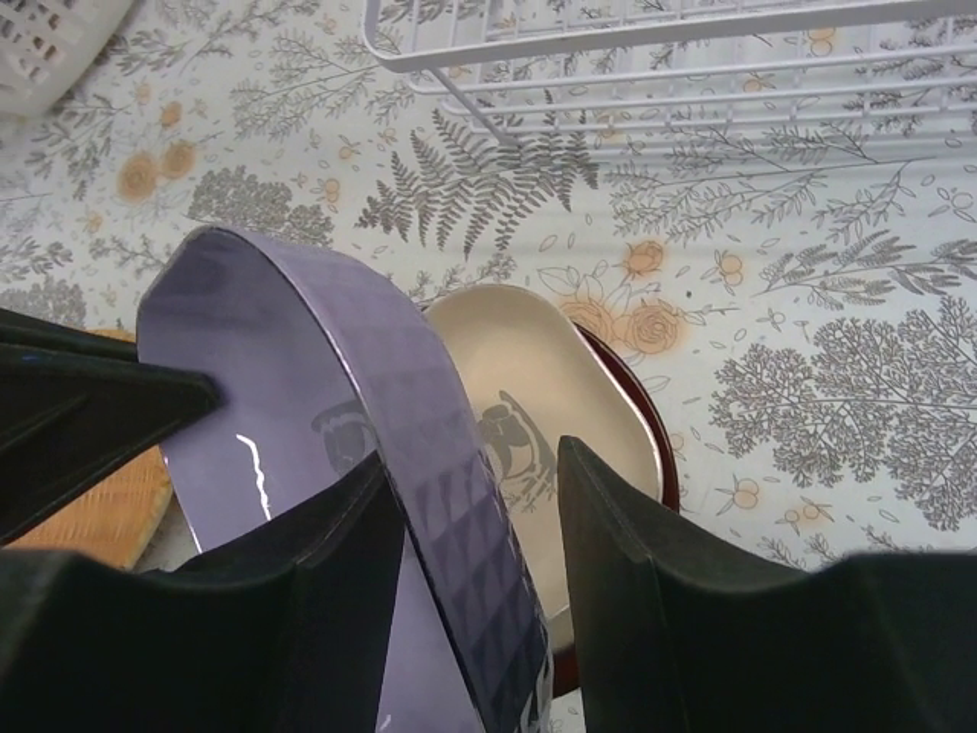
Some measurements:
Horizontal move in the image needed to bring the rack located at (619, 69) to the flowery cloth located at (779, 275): right.
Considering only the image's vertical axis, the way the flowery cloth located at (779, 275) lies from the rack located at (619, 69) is down.
